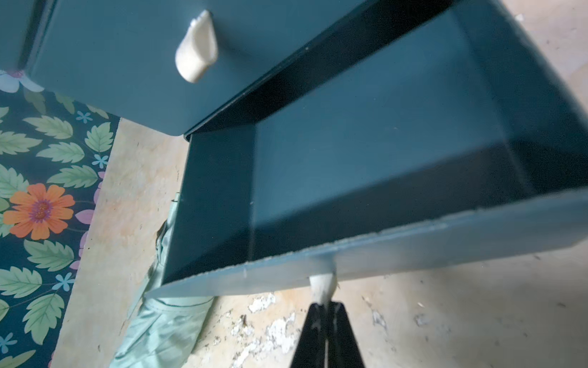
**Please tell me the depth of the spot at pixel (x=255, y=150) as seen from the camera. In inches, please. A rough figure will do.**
8 in

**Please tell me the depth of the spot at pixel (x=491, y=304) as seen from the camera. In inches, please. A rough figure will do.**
4 in

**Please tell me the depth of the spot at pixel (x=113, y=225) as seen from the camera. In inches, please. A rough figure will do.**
18 in

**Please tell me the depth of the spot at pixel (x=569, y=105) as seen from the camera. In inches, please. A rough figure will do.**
2 in

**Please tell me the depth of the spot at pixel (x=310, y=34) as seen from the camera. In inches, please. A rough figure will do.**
4 in

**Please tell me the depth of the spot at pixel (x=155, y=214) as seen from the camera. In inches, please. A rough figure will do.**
14 in

